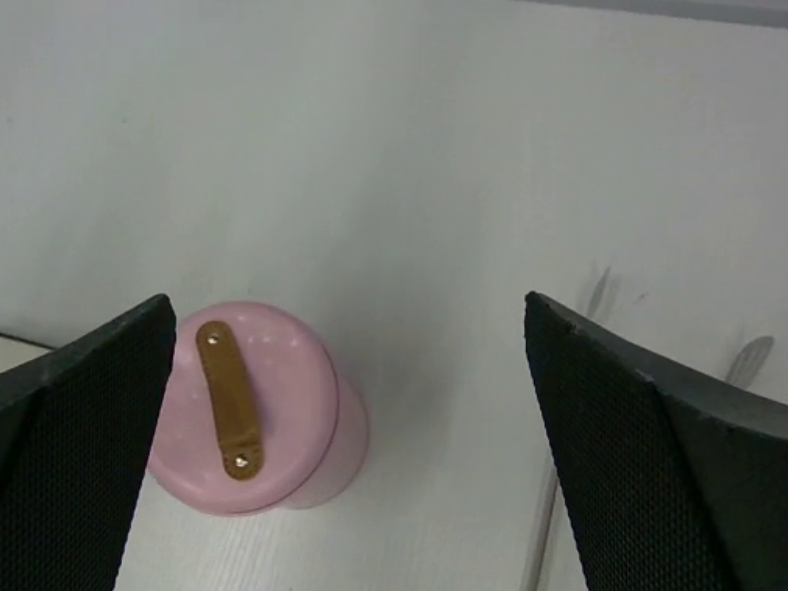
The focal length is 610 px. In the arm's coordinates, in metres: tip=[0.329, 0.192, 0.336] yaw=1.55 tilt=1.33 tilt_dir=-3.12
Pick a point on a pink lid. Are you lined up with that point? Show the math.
Pink lid: pixel (291, 371)
Where the gripper would land, going straight down: (415, 451)
Gap right in the picture ≈ -0.053 m
Gap up in the picture ≈ 0.023 m
Picture right, in the arm's axes = (cos(yaw), sin(yaw)) = (cos(1.55), sin(1.55)) = (0.021, 1.000)
Picture up, in the arm's axes = (-sin(yaw), cos(yaw)) = (-1.000, 0.021)
Move = gap right · picture right + gap up · picture up = -0.053 · (0.021, 1.000) + 0.023 · (-1.000, 0.021) = (-0.024, -0.053) m
Goal = tip + move = (0.329, 0.192) + (-0.024, -0.053) = (0.305, 0.139) m
Length of the move = √((-0.024)² + (-0.053)²) = 0.058 m
Lined up (within 0.02 m)? 0.058 ≥ 0.02, so no
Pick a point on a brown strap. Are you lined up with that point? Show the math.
Brown strap: pixel (236, 417)
Where the gripper would land, going straight down: (415, 451)
Gap right in the picture ≈ -0.077 m
Gap up in the picture ≈ 0.000 m
Picture right, in the arm's axes = (cos(yaw), sin(yaw)) = (cos(1.55), sin(1.55)) = (0.021, 1.000)
Picture up, in the arm's axes = (-sin(yaw), cos(yaw)) = (-1.000, 0.021)
Move = gap right · picture right + gap up · picture up = -0.077 · (0.021, 1.000) + 0.000 · (-1.000, 0.021) = (-0.002, -0.077) m
Goal = tip + move = (0.329, 0.192) + (-0.002, -0.077) = (0.327, 0.115) m
Length of the move = √((-0.002)² + (-0.077)²) = 0.077 m
Lined up (within 0.02 m)? 0.077 ≥ 0.02, so no
